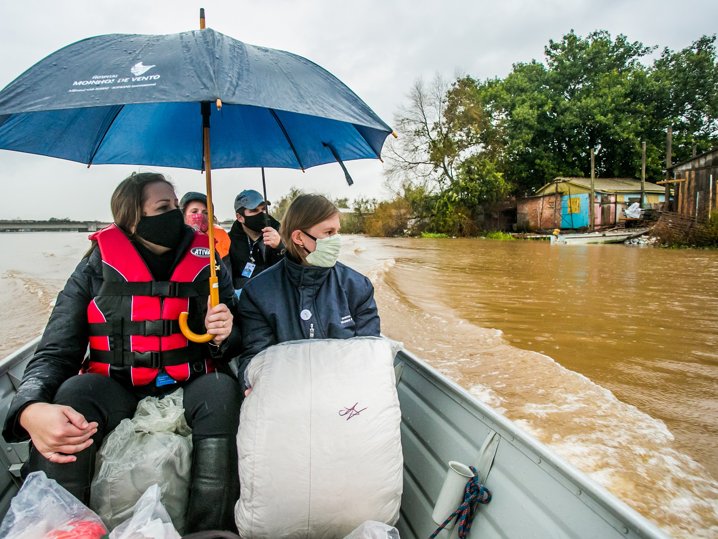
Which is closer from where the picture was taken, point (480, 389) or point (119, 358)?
point (119, 358)

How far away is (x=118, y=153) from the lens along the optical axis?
213cm

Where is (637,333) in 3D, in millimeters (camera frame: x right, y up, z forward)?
(3338, -766, 5105)

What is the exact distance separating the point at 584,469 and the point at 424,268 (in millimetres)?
9412

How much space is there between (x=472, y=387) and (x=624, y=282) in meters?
6.09

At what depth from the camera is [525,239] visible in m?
24.0

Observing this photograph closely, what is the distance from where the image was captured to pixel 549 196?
25408 millimetres

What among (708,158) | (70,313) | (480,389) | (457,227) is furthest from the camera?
(457,227)

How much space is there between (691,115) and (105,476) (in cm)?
4164

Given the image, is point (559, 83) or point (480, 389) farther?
point (559, 83)

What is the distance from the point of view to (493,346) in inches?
193

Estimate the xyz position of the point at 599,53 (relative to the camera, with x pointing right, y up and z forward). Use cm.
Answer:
(1904, 1713, 3366)

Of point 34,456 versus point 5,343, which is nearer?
point 34,456

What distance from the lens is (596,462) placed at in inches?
109

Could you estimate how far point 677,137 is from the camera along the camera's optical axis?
101ft

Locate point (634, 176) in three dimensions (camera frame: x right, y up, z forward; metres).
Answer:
(19.99, 6.70, 30.84)

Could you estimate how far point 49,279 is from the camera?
10810 millimetres

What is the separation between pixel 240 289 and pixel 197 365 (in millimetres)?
1652

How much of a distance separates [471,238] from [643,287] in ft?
66.8

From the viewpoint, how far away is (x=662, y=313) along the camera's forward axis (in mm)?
5997

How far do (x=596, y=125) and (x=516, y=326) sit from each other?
31.0 m

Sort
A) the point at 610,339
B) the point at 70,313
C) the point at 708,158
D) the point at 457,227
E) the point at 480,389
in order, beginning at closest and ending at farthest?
the point at 70,313 → the point at 480,389 → the point at 610,339 → the point at 708,158 → the point at 457,227

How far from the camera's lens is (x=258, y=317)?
5.80 feet
